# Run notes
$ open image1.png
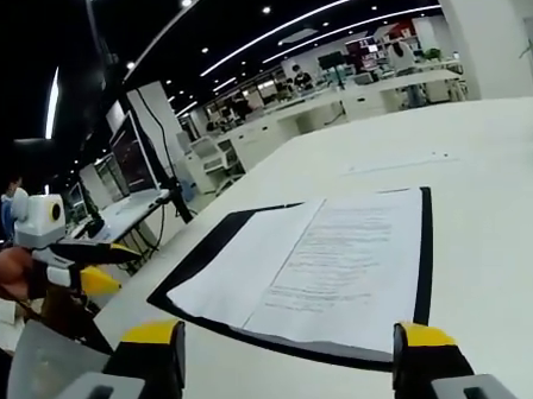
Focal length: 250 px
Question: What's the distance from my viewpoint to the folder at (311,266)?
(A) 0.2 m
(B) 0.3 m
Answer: (B) 0.3 m

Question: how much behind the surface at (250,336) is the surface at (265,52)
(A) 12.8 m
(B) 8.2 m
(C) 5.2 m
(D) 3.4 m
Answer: (C) 5.2 m

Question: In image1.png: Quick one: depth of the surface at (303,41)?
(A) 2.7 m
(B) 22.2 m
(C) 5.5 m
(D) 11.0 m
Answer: (C) 5.5 m

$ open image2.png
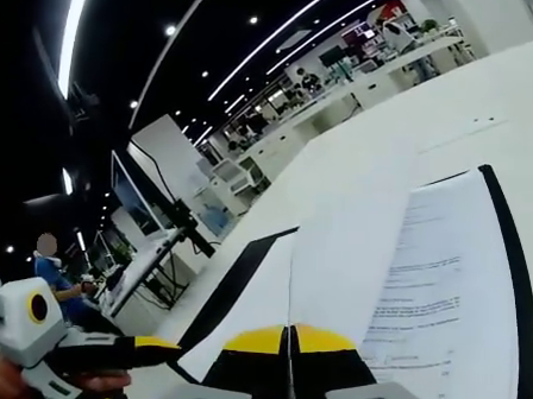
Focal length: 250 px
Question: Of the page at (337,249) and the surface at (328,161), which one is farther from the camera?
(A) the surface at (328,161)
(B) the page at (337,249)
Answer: (A) the surface at (328,161)

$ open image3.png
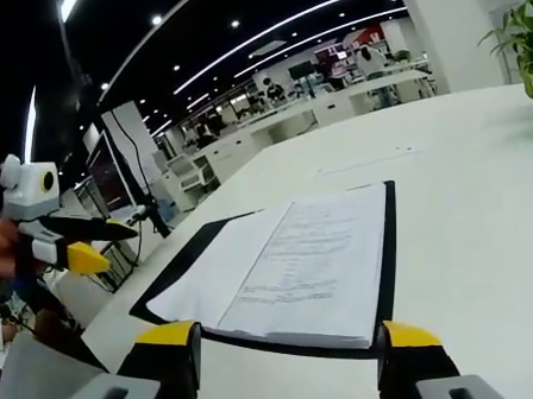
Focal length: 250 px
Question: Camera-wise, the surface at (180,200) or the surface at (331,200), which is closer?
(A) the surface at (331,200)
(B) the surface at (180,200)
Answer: (A) the surface at (331,200)

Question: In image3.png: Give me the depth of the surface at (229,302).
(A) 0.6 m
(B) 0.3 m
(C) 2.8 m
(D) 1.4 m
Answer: (B) 0.3 m

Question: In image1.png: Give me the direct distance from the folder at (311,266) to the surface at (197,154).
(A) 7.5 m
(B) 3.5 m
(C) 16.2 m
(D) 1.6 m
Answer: (B) 3.5 m

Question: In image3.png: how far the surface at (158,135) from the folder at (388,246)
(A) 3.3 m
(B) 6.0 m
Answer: (B) 6.0 m

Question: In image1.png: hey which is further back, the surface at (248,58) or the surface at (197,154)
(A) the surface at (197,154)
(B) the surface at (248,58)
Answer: (B) the surface at (248,58)

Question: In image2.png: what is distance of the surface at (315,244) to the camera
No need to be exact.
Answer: 0.4 m

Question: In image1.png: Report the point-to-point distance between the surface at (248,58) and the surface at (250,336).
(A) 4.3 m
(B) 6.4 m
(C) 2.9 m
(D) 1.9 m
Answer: (B) 6.4 m

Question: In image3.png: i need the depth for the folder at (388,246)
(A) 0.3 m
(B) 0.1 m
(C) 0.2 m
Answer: (A) 0.3 m

